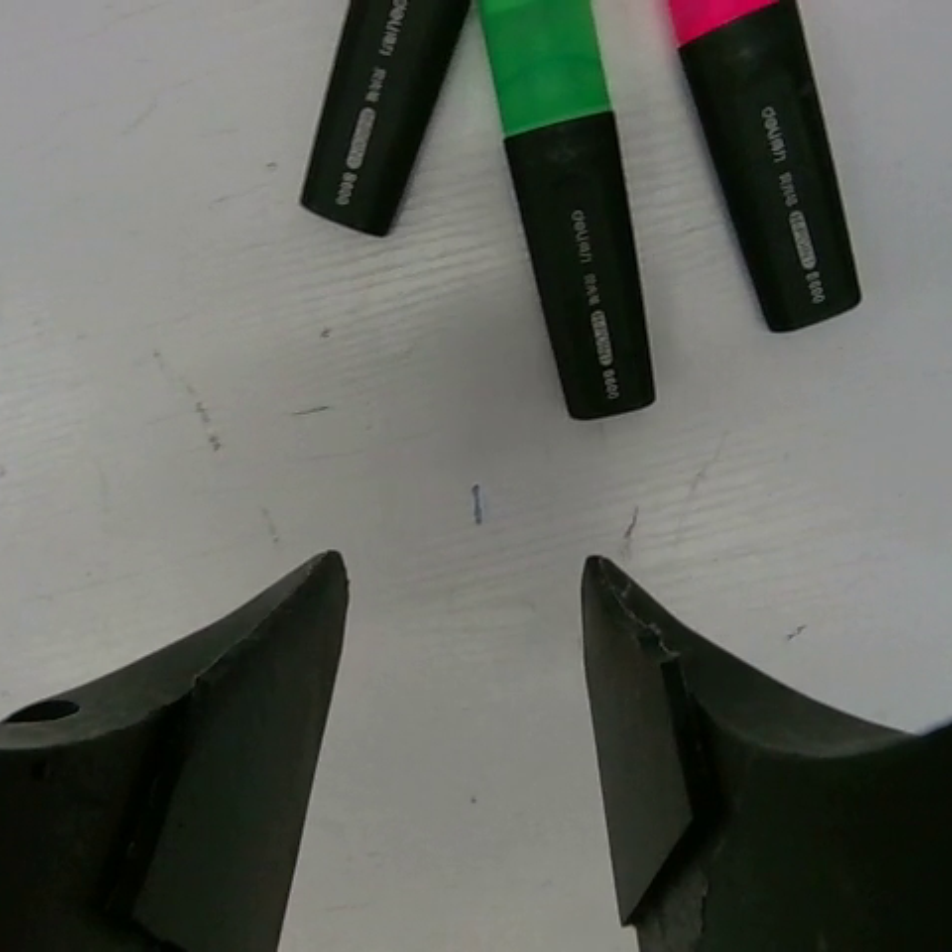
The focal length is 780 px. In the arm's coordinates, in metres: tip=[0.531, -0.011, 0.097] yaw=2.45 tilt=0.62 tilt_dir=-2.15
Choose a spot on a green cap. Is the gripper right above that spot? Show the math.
Green cap: pixel (544, 60)
Where the gripper would land: (496, 470)
Error right in the image ≈ 0.013 m
Error up in the image ≈ 0.104 m
Image right, in the arm's axes = (cos(yaw), sin(yaw)) = (cos(2.45), sin(2.45)) = (-0.770, 0.638)
Image up, in the arm's axes = (-sin(yaw), cos(yaw)) = (-0.638, -0.770)
Move = error right × image right + error up × image up = 0.013 × (-0.770, 0.638) + 0.104 × (-0.638, -0.770) = (-0.076, -0.072) m
New position = tip + move = (0.531, -0.011) + (-0.076, -0.072) = (0.455, -0.083) m
Distance to move = √((-0.076)² + (-0.072)²) = 0.105 m
Lined up (within 0.02 m)? 0.105 ≥ 0.02, so no
